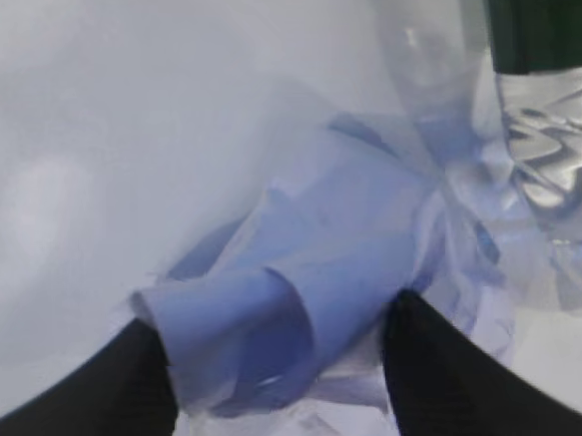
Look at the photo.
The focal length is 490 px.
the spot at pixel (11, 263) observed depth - 16.0 centimeters
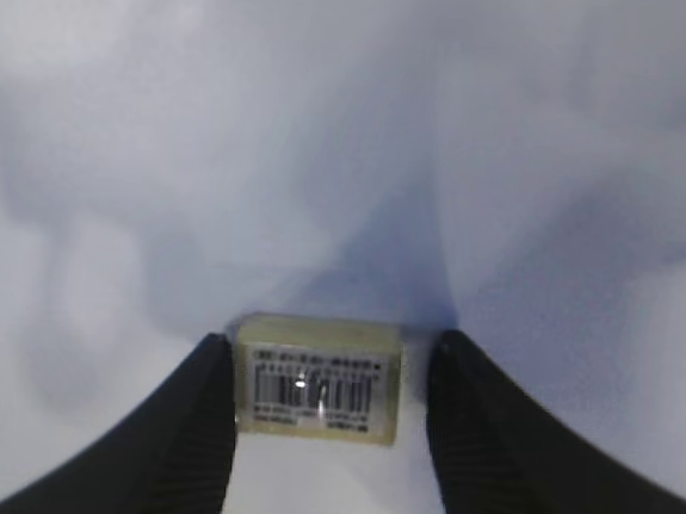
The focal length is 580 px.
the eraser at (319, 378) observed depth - 11.2 centimeters
